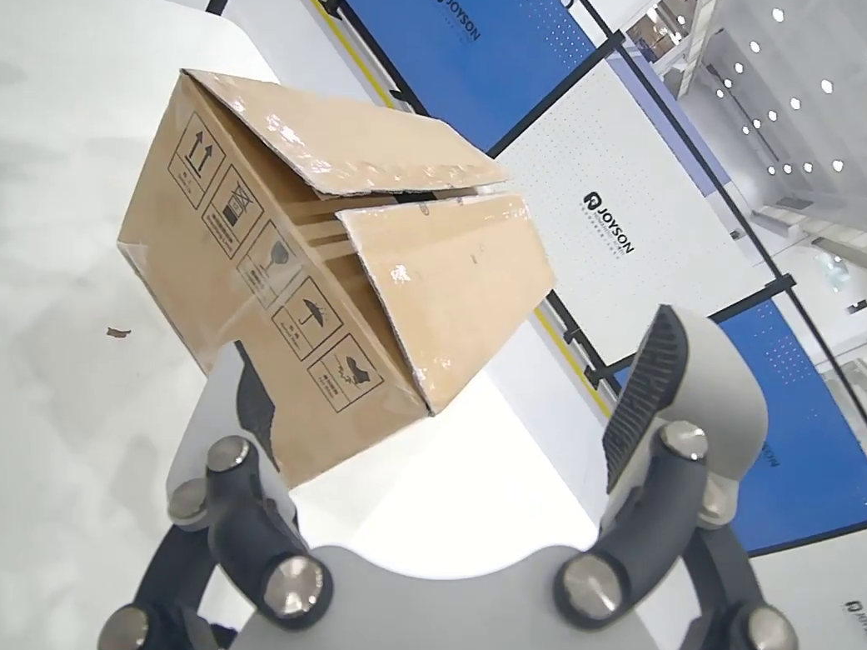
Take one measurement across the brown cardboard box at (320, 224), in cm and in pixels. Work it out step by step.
Actual size ≈ 23.5 cm
Endpoints: (210, 73), (450, 401)
Size in the image = √((450 - 210)² + (401 - 73)²) = 406 px
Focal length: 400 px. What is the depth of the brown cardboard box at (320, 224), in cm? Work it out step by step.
Depth = focal length · actual size / size in the image = 400 · 23.5 / 406 = 23.2 cm
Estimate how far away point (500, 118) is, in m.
2.380
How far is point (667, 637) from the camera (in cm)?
176.8
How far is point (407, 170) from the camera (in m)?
0.297
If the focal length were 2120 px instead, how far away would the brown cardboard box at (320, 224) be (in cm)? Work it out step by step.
Depth = focal length · actual size / size in the image = 2120 · 23.5 / 406 = 122.7 cm
